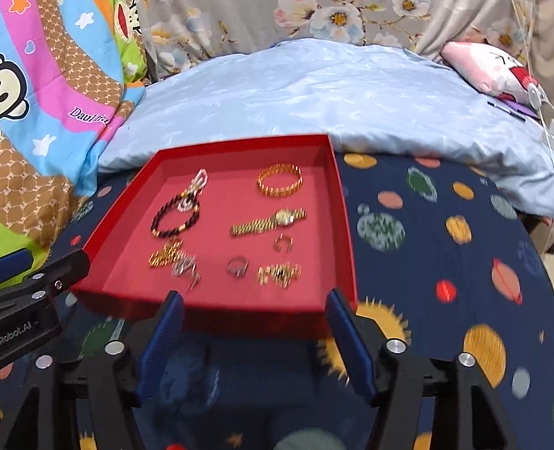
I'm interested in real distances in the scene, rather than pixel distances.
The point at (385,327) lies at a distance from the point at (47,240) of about 0.46 m.
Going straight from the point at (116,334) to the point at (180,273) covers 0.09 m.
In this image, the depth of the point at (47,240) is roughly 0.30 m.
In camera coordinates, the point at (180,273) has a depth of 0.23 m.
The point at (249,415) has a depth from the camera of 0.14 m.
